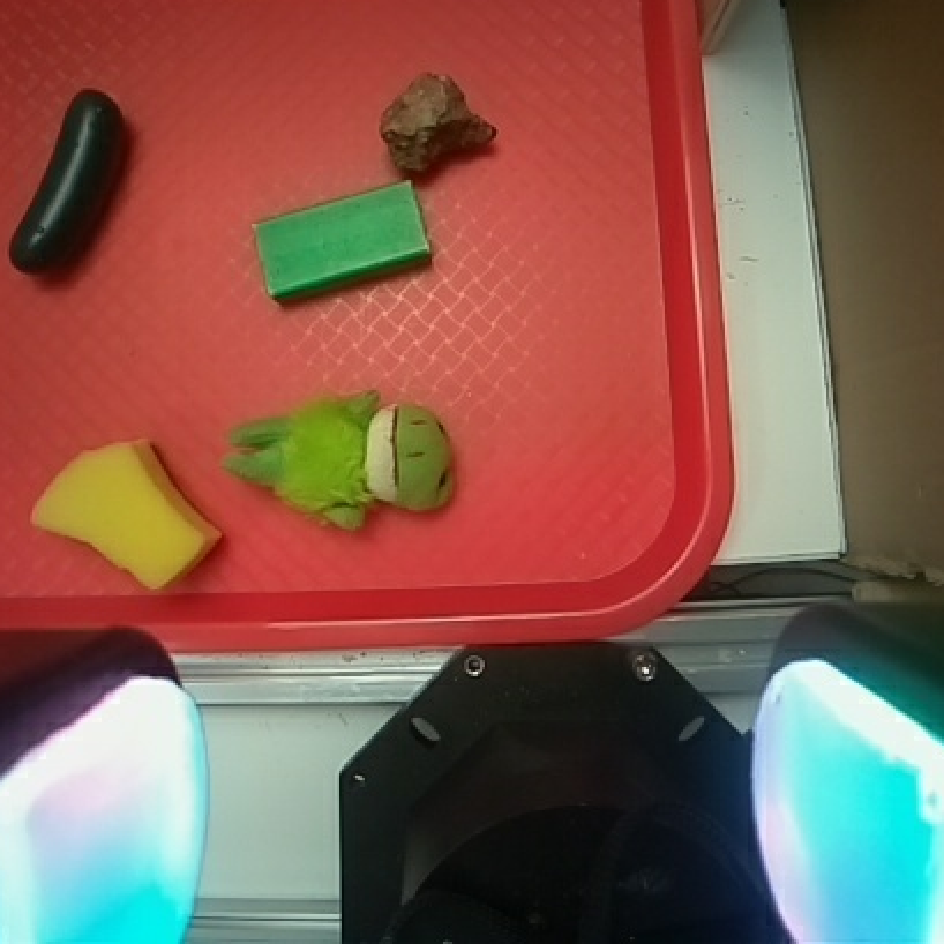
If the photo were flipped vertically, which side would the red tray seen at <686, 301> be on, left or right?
right
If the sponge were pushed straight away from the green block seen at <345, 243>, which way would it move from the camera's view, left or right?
left
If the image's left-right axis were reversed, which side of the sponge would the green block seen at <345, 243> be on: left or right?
left
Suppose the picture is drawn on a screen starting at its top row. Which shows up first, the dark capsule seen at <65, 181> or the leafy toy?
the dark capsule
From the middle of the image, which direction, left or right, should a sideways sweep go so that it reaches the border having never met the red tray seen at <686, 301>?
left
